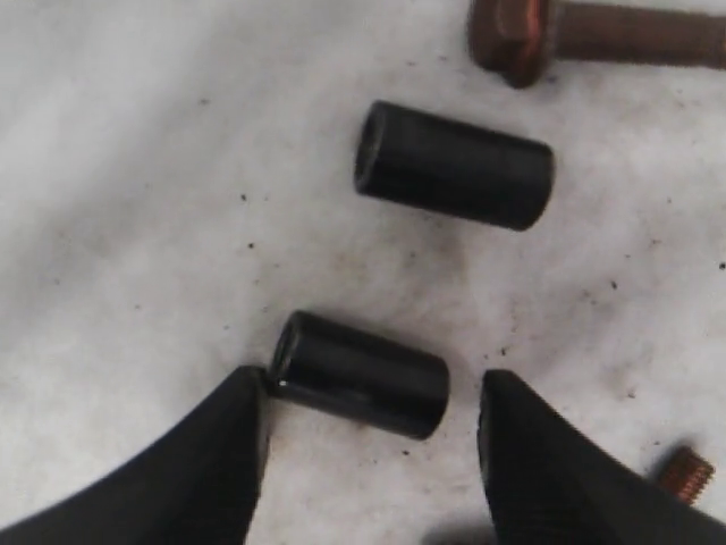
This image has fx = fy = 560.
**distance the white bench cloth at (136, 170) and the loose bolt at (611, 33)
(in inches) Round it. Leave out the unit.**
4

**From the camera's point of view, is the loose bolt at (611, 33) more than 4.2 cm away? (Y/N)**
Y.

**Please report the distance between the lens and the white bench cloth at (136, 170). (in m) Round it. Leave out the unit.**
0.11

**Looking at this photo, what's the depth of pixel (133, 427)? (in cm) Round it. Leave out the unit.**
12

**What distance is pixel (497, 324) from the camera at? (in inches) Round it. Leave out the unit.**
5

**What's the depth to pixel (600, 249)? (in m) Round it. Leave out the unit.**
0.12

